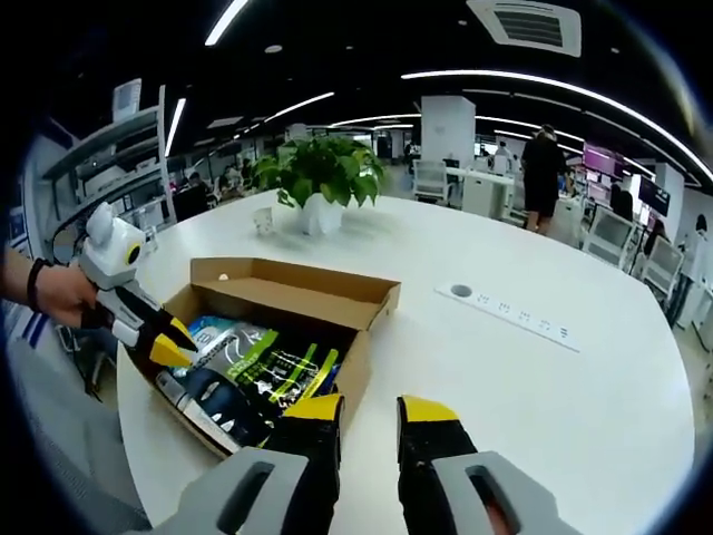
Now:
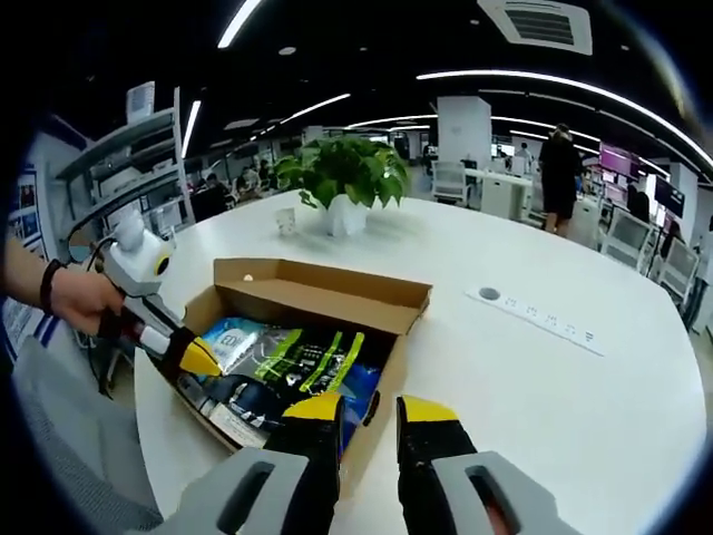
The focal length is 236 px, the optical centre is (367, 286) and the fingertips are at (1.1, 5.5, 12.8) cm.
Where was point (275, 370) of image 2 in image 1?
[248, 373]
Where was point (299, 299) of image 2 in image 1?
[270, 297]
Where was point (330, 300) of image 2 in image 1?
[300, 298]
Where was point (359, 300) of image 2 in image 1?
[328, 297]
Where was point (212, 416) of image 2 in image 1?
[187, 411]
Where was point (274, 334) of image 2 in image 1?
[250, 333]
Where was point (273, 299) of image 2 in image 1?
[246, 297]
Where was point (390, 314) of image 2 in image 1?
[355, 311]
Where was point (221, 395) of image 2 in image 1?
[193, 389]
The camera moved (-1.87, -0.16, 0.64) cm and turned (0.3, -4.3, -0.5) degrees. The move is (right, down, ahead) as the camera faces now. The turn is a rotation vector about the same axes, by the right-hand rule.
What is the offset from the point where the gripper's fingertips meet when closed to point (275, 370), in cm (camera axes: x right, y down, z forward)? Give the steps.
In image 1: (248, 373)
Lens distortion: too large to triangulate
Depth ≈ 19.8 cm
Right of the camera ≈ -8.5 cm
Down from the camera ≈ 7.8 cm
From the fingertips = (right, down, depth) - fingertips = (-8.5, 7.8, 19.8) - (1.1, 5.5, 12.8) = (-9.6, 2.3, 7.0) cm
If I closed now, would that point be between the fingertips? no
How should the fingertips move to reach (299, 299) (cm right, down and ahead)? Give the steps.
In image 1: (270, 297)
Lens distortion: too large to triangulate
Depth ≈ 29.2 cm
Right of the camera ≈ -8.7 cm
Down from the camera ≈ 1.6 cm
From the fingertips = (right, down, depth) - fingertips = (-8.7, 1.6, 29.2) - (1.1, 5.5, 12.8) = (-9.8, -3.9, 16.4) cm
If I closed now, would that point be between the fingertips? no
